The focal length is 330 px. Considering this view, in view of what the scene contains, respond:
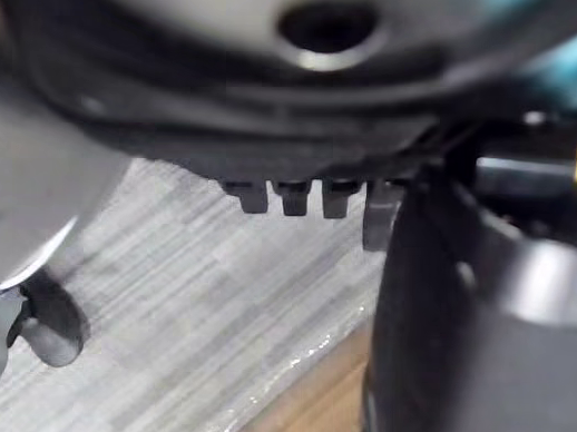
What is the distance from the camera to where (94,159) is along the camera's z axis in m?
0.11

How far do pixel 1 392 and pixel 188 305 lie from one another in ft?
1.14

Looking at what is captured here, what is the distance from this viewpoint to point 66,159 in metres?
0.10

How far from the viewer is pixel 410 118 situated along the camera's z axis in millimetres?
48

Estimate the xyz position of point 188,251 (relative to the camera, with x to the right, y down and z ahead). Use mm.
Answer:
(-181, 65, 619)

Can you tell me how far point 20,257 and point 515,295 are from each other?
0.13 m

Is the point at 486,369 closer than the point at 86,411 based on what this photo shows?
Yes

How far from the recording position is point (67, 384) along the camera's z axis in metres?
0.62

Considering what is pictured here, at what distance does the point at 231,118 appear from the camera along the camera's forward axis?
0.173 feet

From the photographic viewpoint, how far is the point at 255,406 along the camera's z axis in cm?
69.4

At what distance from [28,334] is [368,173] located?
63.7 centimetres

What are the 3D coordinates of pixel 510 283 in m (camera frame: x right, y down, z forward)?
(0.027, 0.008, 0.039)

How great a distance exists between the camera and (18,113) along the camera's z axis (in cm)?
8.2

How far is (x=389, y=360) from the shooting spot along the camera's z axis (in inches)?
2.36

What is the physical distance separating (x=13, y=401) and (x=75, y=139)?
0.76 m

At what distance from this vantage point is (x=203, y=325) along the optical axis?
0.65 metres

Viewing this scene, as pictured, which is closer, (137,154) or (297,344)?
(137,154)

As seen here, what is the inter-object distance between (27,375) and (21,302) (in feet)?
0.75

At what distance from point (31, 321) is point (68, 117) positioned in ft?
1.95

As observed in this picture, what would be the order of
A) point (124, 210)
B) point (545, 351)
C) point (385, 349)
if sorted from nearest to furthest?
point (545, 351) → point (385, 349) → point (124, 210)

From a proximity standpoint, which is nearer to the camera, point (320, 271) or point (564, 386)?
point (564, 386)

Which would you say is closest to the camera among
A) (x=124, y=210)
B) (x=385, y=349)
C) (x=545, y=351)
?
(x=545, y=351)

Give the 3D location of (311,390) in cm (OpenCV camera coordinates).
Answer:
(4.5, 34.3, 63.8)
